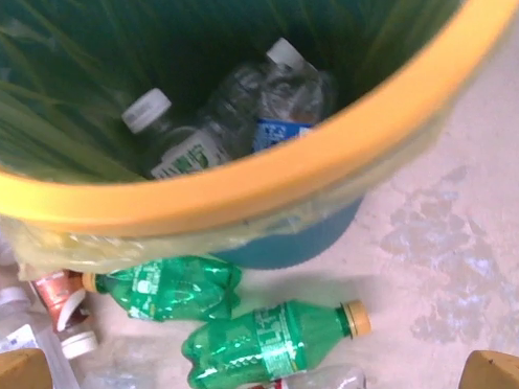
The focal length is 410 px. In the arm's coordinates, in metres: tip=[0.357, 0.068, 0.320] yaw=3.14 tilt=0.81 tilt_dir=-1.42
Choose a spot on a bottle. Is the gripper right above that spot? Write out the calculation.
Bottle: pixel (273, 343)
Spot straight below the gripper: (308, 363)
Offset right in the image ≈ -0.026 m
Offset up in the image ≈ 0.016 m
Image right, in the arm's axes = (cos(yaw), sin(yaw)) = (cos(3.14), sin(3.14)) = (-1.000, 0.002)
Image up, in the arm's axes = (-sin(yaw), cos(yaw)) = (-0.002, -1.000)
Move = offset right × image right + offset up × image up = -0.026 × (-1.000, 0.002) + 0.016 × (-0.002, -1.000) = (0.026, -0.016) m
Goal = tip + move = (0.357, 0.068) + (0.026, -0.016) = (0.383, 0.052) m
Distance to move = √(0.026² + (-0.016)²) = 0.031 m
Lined up (within 0.02 m)? 0.031 ≥ 0.02, so no
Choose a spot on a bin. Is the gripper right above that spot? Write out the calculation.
Bin: pixel (404, 38)
Spot straight below the gripper: (308, 363)
Offset right in the image ≈ 0.071 m
Offset up in the image ≈ 0.177 m
Image right, in the arm's axes = (cos(yaw), sin(yaw)) = (cos(3.14), sin(3.14)) = (-1.000, 0.002)
Image up, in the arm's axes = (-sin(yaw), cos(yaw)) = (-0.002, -1.000)
Move = offset right × image right + offset up × image up = 0.071 × (-1.000, 0.002) + 0.177 × (-0.002, -1.000) = (-0.071, -0.177) m
Goal = tip + move = (0.357, 0.068) + (-0.071, -0.177) = (0.286, -0.109) m
Distance to move = √((-0.071)² + (-0.177)²) = 0.191 m
Lined up (within 0.02 m)? 0.191 ≥ 0.02, so no
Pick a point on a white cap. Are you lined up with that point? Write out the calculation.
White cap: pixel (153, 104)
Spot straight below the gripper: (308, 363)
Offset right in the image ≈ -0.110 m
Offset up in the image ≈ 0.199 m
Image right, in the arm's axes = (cos(yaw), sin(yaw)) = (cos(3.14), sin(3.14)) = (-1.000, 0.002)
Image up, in the arm's axes = (-sin(yaw), cos(yaw)) = (-0.002, -1.000)
Move = offset right × image right + offset up × image up = -0.110 × (-1.000, 0.002) + 0.199 × (-0.002, -1.000) = (0.110, -0.199) m
Goal = tip + move = (0.357, 0.068) + (0.110, -0.199) = (0.467, -0.131) m
Distance to move = √(0.110² + (-0.199)²) = 0.227 m
Lined up (within 0.02 m)? 0.227 ≥ 0.02, so no
